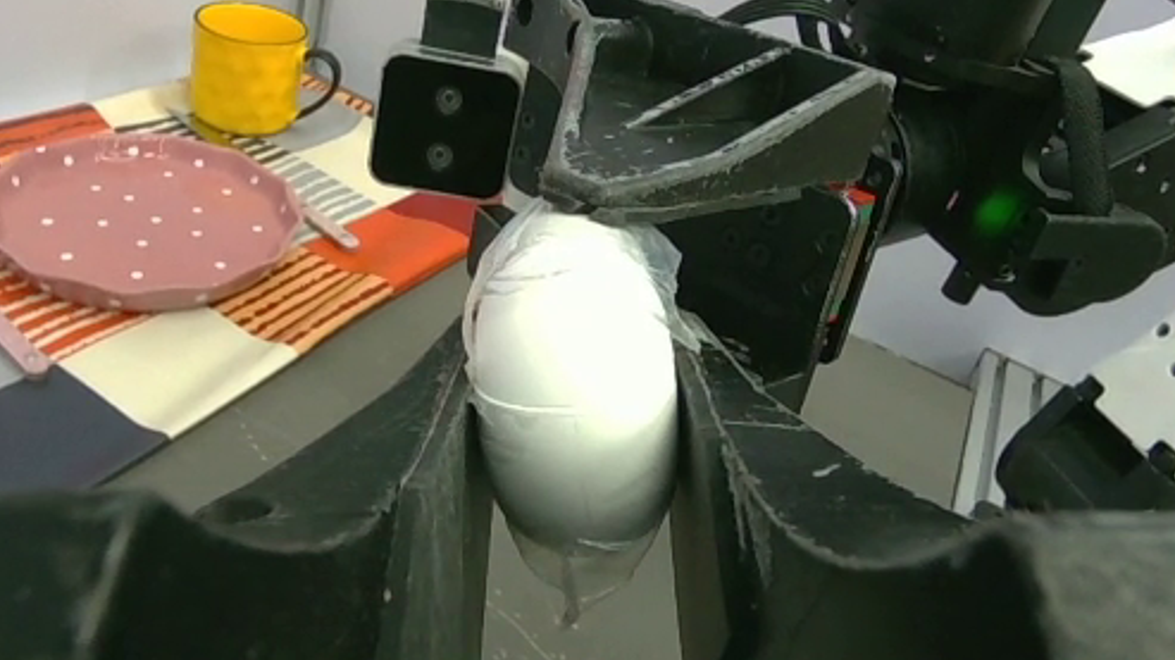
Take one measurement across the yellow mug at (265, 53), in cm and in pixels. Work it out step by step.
Actual span ≈ 11.2 cm
Edge pixels: (265, 5), (265, 134)
Apparent span = 134 − 5 = 129 px
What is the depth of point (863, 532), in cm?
6.9
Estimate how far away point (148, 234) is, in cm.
60.5
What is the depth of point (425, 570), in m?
0.09
